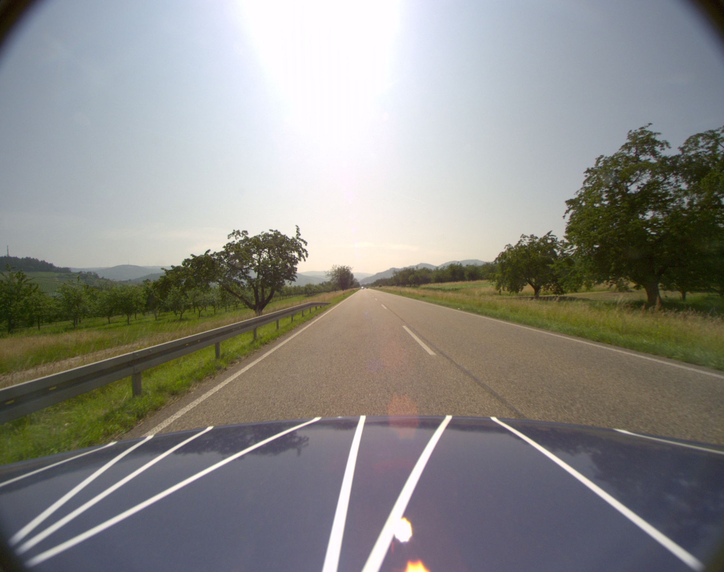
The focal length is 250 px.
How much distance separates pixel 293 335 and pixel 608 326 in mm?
10860

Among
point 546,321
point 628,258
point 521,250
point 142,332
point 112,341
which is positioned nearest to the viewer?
point 546,321

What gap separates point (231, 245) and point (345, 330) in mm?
11017

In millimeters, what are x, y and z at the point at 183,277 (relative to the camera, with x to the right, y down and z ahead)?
(-11813, -765, 16741)

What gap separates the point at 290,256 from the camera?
2153 centimetres

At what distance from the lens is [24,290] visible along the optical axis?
31.5 meters

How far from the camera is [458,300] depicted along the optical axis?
71.7ft

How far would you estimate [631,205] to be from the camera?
16.8 metres

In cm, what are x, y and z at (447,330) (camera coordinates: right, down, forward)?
(302, 151, 914)

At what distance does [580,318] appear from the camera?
31.4 ft

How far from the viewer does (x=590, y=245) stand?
1688cm

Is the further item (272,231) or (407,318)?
(272,231)

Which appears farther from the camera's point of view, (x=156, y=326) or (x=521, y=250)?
(x=521, y=250)

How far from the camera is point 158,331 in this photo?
74.9 feet

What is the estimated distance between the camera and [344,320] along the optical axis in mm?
12990

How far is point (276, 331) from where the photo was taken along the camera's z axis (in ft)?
34.2

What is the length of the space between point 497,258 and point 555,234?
243 inches

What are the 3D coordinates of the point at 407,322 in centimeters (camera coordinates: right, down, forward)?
(196, 150, 1144)

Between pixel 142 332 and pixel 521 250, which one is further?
pixel 521 250

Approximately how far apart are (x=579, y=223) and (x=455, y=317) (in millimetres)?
15152

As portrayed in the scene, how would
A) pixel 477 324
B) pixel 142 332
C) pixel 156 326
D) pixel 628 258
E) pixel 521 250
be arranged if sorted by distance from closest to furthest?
pixel 477 324 < pixel 628 258 < pixel 142 332 < pixel 156 326 < pixel 521 250

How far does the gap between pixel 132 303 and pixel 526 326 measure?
36555mm

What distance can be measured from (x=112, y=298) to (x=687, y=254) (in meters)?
46.5
